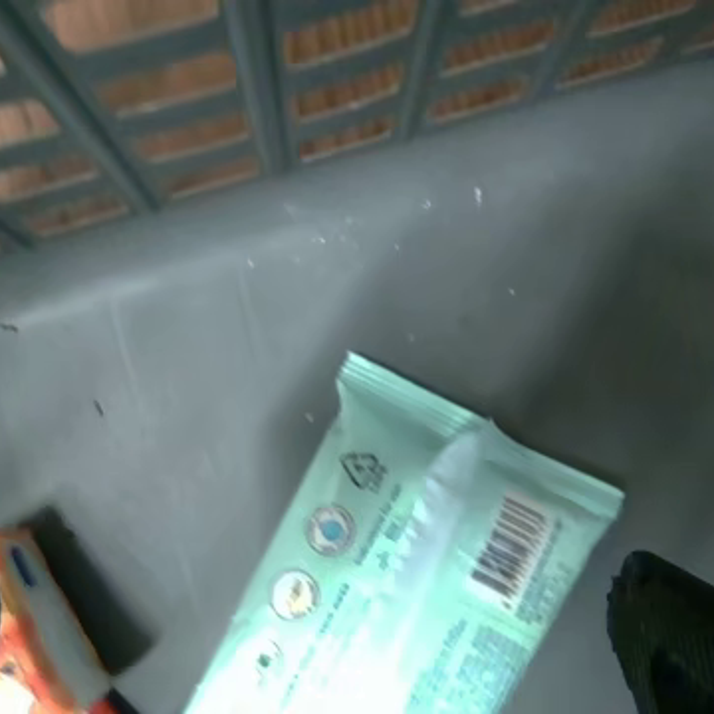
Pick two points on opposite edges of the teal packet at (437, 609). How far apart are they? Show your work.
Physical span ≈ 8.3 cm
Endpoints: (275, 535), (533, 653)
Apparent span = √((533 - 275)² + (653 - 535)²) = 284 px
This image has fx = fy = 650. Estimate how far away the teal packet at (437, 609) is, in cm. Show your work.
Distance from the camera = focal length · physical span / apparent span = 650 · 8.3 / 284 = 19.0 cm
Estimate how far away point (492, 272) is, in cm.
20.2
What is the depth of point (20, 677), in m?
0.167
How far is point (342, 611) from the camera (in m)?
0.187
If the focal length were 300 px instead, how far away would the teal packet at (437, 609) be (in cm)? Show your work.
Distance from the camera = focal length · physical span / apparent span = 300 · 8.3 / 284 = 8.8 cm
